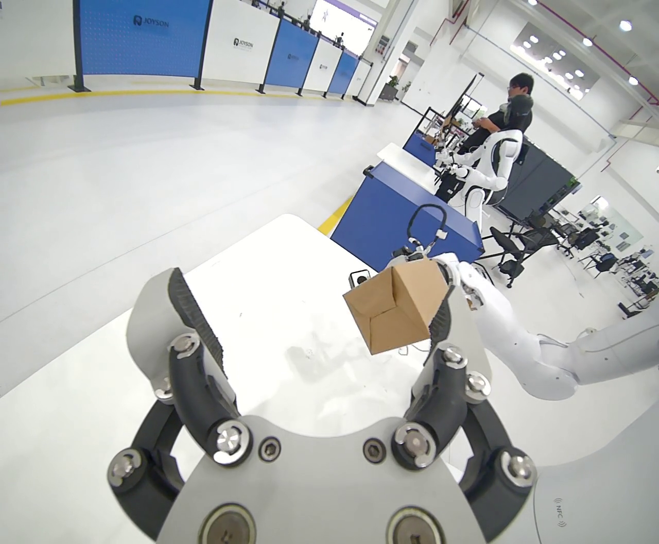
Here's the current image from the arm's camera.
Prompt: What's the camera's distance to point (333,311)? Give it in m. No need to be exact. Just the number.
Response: 0.6

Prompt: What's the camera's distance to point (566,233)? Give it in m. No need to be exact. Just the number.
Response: 5.1

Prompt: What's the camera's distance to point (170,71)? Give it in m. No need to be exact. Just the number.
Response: 2.6

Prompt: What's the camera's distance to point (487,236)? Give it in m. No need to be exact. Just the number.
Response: 3.8

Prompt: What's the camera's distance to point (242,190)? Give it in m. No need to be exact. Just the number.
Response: 2.0

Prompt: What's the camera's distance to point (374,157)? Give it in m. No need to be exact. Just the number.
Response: 4.3

